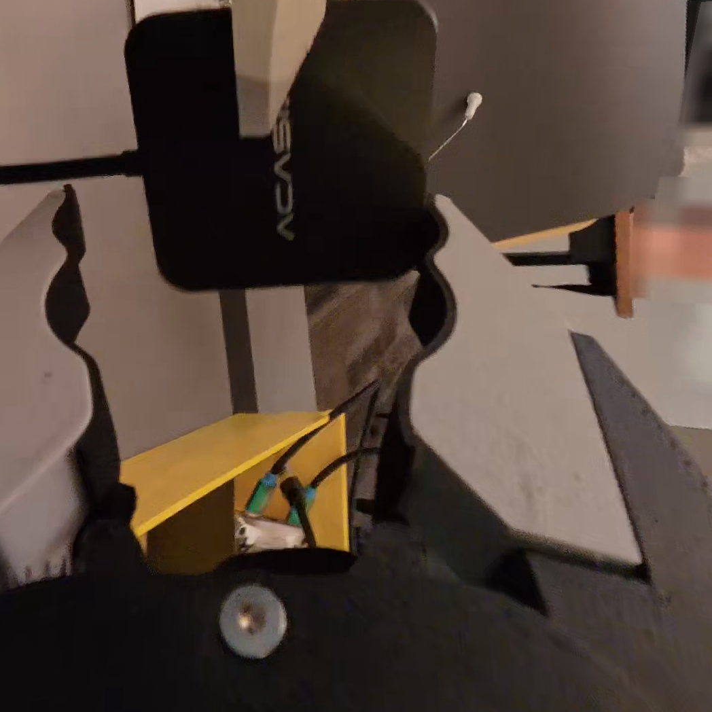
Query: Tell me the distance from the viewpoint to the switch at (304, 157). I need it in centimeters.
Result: approx. 10.8 centimetres
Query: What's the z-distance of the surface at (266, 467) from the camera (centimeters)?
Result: approx. 48.9 centimetres
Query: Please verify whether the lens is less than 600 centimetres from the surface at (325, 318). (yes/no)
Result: yes
